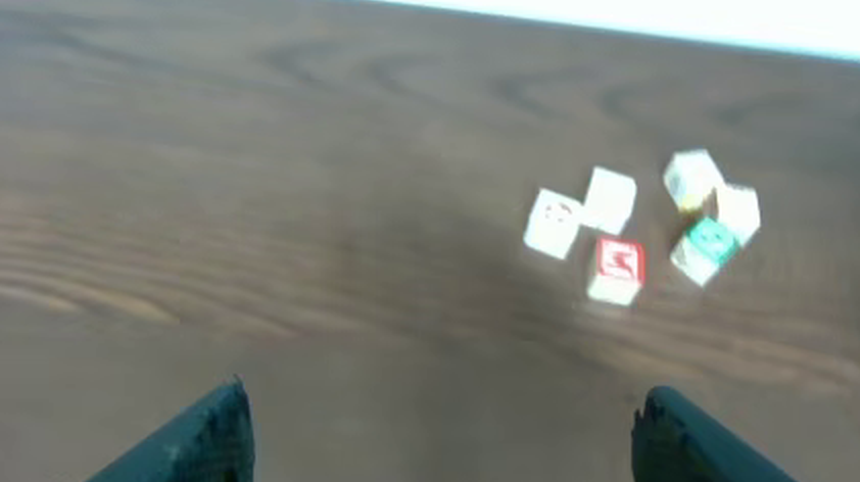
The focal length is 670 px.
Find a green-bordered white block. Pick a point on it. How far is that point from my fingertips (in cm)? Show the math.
Where the fingertips would meet: at (440, 421), depth ~ 9.5 cm
Green-bordered white block: at (707, 248), depth ~ 45.6 cm
Ahead = object depth - fingertip depth = 45.6 - 9.5 = 36.1 cm
Right of the fingertips ~ 18.0 cm
Down from the fingertips ~ 0.8 cm
Total distance = sqrt(ahead**2 + right**2 + down**2) = sqrt(36.1**2 + 18.0**2 + 0.8**2) = 40.3 cm
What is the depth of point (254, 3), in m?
0.613
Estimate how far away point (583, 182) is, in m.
0.519
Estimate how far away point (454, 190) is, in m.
0.502
